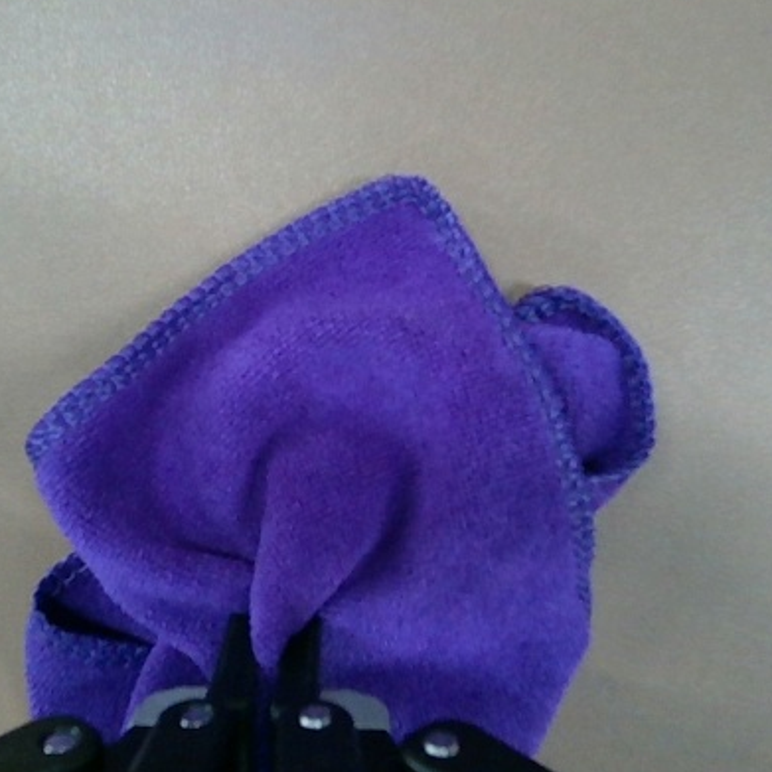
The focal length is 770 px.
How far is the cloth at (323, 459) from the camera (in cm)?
16.1
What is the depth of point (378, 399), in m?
0.155
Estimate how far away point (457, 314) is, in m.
0.157
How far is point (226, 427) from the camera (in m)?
0.155
